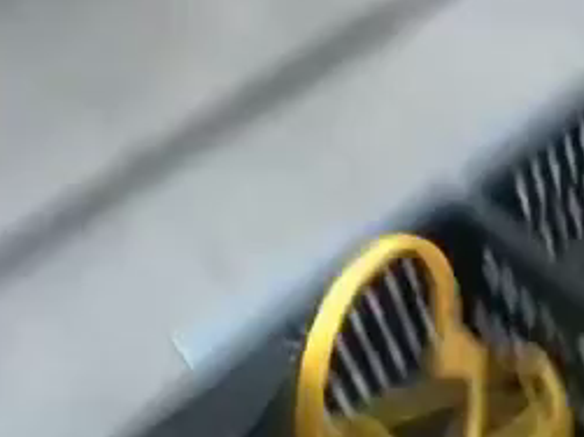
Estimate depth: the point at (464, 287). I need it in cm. Roughly 22 centimetres from the viewpoint.
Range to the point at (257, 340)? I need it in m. Estimated at 0.20 metres.
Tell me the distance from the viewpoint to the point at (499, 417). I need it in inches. I'd estimate 8 inches.
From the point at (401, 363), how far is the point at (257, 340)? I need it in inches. The distance is about 2 inches.
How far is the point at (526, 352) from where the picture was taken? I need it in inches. Roughly 8 inches from the viewpoint.
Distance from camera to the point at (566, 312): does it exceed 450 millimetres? no
